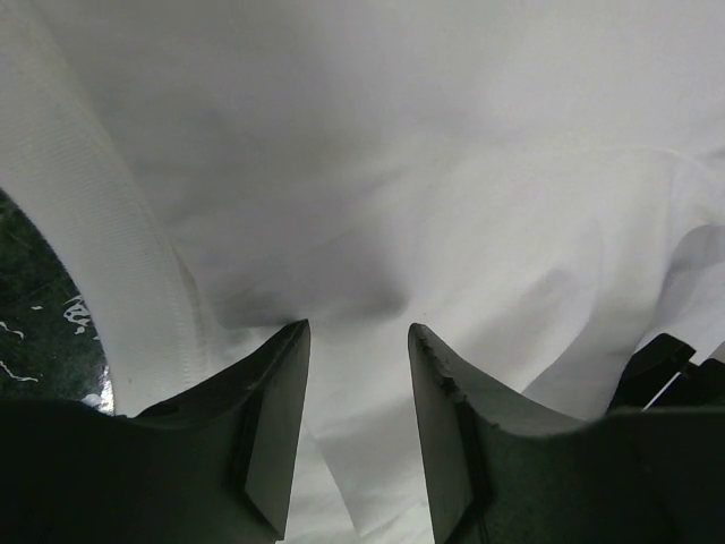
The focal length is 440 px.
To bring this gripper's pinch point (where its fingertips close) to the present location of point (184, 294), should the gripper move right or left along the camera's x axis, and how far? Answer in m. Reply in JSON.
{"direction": "left", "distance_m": 0.048}

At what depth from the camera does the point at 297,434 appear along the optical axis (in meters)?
0.133

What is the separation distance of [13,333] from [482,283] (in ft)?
0.498

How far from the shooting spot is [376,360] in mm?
174

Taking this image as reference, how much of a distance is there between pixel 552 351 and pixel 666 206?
0.289 ft

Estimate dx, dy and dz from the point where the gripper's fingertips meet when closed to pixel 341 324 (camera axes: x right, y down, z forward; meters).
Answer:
(-0.006, -0.002, 0.004)

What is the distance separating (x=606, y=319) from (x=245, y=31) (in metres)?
0.228

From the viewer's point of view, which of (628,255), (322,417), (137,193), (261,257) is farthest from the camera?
(628,255)

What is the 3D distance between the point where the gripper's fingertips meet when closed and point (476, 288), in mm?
57

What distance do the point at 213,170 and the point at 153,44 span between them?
2.9 cm

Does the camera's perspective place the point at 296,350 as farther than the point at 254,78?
Yes

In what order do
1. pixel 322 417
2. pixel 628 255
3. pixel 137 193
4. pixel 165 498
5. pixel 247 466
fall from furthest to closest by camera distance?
pixel 628 255
pixel 322 417
pixel 137 193
pixel 247 466
pixel 165 498

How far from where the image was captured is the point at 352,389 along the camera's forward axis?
0.177m

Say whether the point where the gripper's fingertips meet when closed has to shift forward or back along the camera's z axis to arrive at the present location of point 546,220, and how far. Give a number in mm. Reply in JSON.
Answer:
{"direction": "forward", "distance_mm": 23}

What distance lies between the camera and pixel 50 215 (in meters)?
0.096

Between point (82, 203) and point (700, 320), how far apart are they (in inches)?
15.74

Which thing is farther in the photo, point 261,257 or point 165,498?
point 261,257

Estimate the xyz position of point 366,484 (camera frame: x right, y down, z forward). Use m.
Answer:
(0.001, 0.108, 0.229)

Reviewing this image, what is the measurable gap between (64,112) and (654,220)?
8.90 inches

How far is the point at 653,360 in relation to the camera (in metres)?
0.257

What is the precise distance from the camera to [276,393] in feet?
0.335

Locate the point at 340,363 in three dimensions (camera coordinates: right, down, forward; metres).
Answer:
(-0.009, 0.033, 0.165)

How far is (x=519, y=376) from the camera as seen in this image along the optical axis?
0.231 m

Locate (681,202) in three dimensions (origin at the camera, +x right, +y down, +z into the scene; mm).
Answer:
(149, -35, 205)

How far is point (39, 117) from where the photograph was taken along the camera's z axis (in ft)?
0.279

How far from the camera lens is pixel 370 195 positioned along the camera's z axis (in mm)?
128
